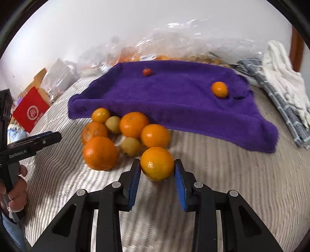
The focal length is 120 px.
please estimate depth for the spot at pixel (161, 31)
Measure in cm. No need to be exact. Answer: Approximately 31 cm
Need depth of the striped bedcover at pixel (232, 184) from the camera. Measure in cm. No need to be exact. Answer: Approximately 11 cm
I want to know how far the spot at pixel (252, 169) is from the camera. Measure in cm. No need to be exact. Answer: Approximately 11 cm
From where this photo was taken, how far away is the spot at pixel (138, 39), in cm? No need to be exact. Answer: Approximately 37 cm
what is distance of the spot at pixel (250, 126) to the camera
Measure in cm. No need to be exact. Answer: Approximately 12 cm
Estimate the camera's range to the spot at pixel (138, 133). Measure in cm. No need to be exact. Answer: Approximately 15 cm
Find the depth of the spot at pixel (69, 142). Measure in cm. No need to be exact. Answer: Approximately 17 cm
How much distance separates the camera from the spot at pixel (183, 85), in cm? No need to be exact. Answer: Approximately 24 cm
